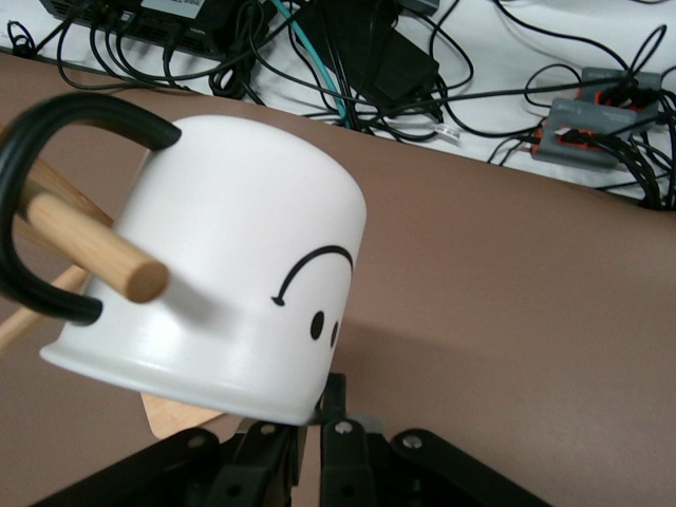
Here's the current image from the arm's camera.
* **far object the cup at (233, 265) vs the peg at (100, 255):** the cup
* **the surface at (25, 362) or the surface at (142, 49) nearer camera:** the surface at (25, 362)
* **dist the cup at (233, 265) to the peg at (100, 255):** 0.034 m
